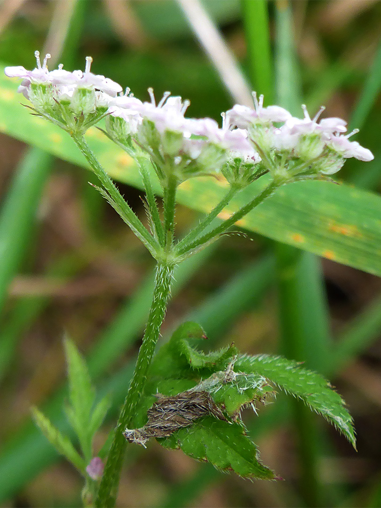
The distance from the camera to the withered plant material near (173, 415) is 0.049 metres.
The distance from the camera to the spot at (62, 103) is 0.051 metres.
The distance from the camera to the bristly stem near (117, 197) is 0.051 metres.
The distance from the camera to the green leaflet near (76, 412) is 0.058 metres.
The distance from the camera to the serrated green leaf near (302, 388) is 0.049 metres.
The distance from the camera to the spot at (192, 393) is 0.049 metres.
